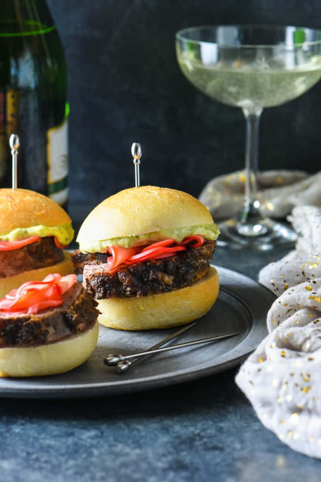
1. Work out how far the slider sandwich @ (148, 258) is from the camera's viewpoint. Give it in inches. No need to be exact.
24 in
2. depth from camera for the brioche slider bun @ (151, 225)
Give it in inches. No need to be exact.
23 in
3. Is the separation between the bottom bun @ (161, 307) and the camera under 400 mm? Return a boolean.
false
